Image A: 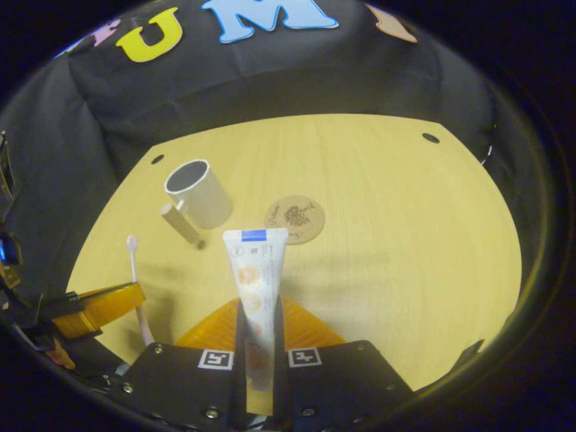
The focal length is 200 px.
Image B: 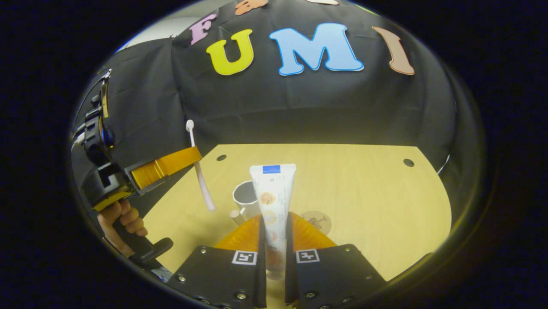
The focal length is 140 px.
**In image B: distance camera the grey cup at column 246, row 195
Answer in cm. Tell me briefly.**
Roughly 31.5cm from the viewpoint.

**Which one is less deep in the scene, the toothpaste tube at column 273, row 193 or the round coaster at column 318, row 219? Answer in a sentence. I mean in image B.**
It's the toothpaste tube.

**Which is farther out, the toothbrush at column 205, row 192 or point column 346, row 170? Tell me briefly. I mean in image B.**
Probably point column 346, row 170.

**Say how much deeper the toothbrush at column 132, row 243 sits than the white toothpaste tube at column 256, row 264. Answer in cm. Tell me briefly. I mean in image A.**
Just about 5.7cm.

